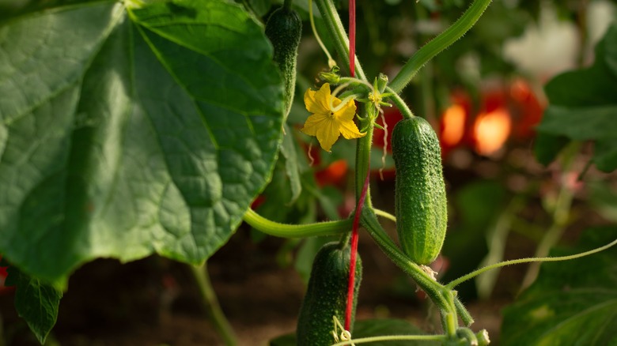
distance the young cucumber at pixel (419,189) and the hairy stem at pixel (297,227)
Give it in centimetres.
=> 9.0cm
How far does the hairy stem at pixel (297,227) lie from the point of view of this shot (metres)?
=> 0.774m
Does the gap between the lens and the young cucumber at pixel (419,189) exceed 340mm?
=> yes
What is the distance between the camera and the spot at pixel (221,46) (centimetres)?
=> 69.8cm
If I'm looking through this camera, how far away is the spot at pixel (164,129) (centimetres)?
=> 67.8cm
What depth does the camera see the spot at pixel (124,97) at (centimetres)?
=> 68.3cm
